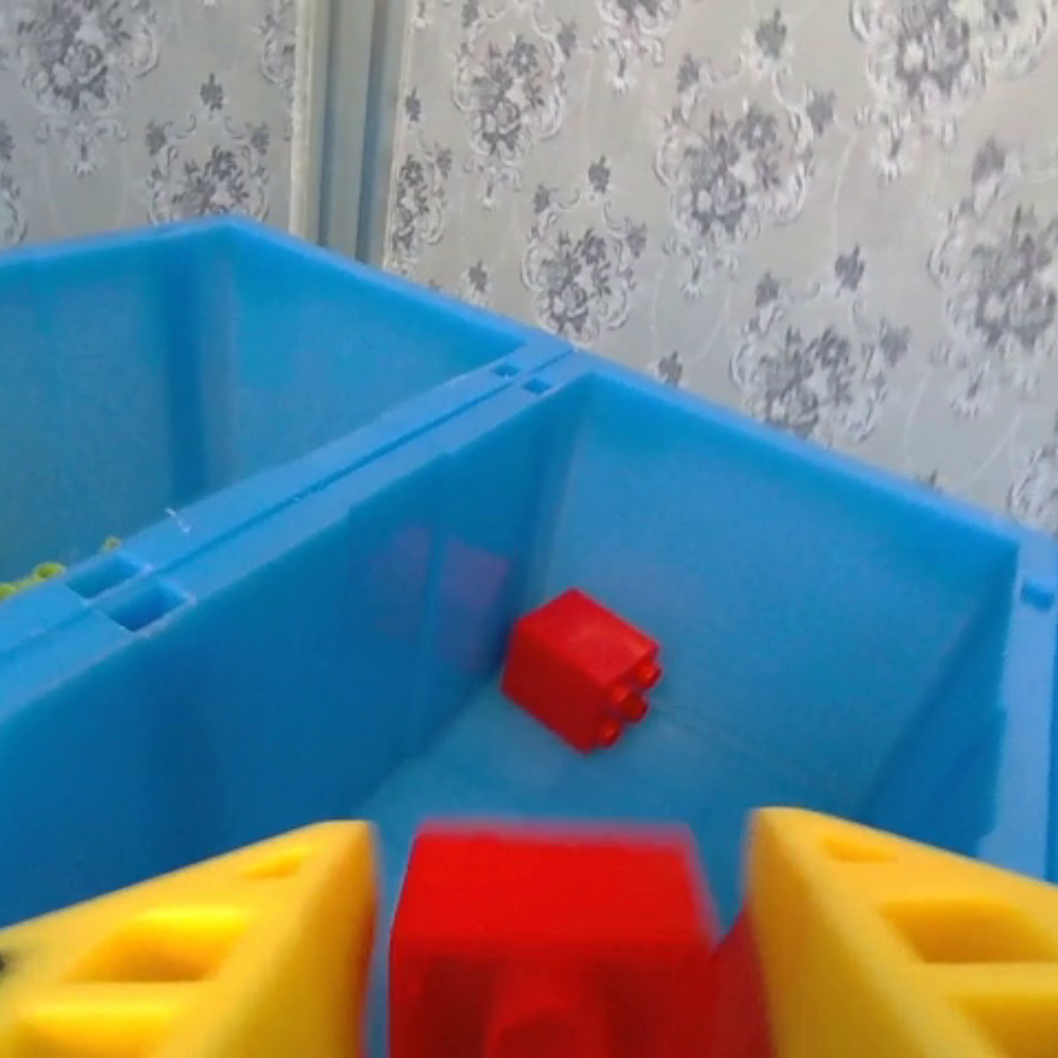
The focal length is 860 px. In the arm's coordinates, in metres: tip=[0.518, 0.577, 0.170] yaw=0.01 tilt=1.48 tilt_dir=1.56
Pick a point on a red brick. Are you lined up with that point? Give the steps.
Red brick: pixel (543, 953)
Going straight down, the gripper lands at: (561, 855)
Offset right in the picture ≈ -0.002 m
Offset up in the picture ≈ -0.013 m
Picture right, in the arm's axes = (cos(yaw), sin(yaw)) = (cos(0.01), sin(0.01)) = (1.000, 0.010)
Picture up, in the arm's axes = (-sin(yaw), cos(yaw)) = (-0.010, 1.000)
Move = offset right × picture right + offset up × picture up = -0.002 × (1.000, 0.010) + (-0.013) × (-0.010, 1.000) = (-0.002, -0.013) m
New position = tip + move = (0.518, 0.577) + (-0.002, -0.013) = (0.516, 0.564) m
Length of the move = √((-0.002)² + (-0.013)²) = 0.013 m
Lined up (within 0.02 m)? 0.013 < 0.02, so yes
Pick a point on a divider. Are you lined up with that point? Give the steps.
Divider: pixel (373, 463)
Going straight down, the gripper lands at: (561, 855)
Offset right in the picture ≈ -0.039 m
Offset up in the picture ≈ 0.114 m
Picture right, in the arm's axes = (cos(yaw), sin(yaw)) = (cos(0.01), sin(0.01)) = (1.000, 0.010)
Picture up, in the arm's axes = (-sin(yaw), cos(yaw)) = (-0.010, 1.000)
Move = offset right × picture right + offset up × picture up = -0.039 × (1.000, 0.010) + 0.114 × (-0.010, 1.000) = (-0.040, 0.114) m
New position = tip + move = (0.518, 0.577) + (-0.040, 0.114) = (0.478, 0.691) m
Length of the move = √((-0.040)² + 0.114²) = 0.121 m
Lined up (within 0.02 m)? 0.121 ≥ 0.02, so no
